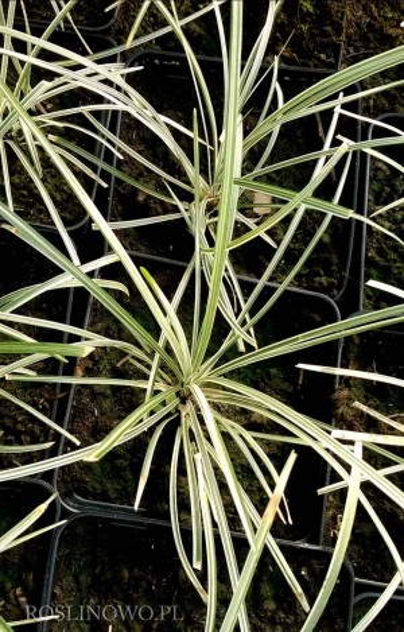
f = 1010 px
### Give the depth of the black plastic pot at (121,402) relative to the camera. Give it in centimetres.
About 33.3 centimetres.

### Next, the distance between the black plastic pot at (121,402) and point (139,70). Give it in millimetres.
About 121 millimetres.

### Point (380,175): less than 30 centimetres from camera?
No.

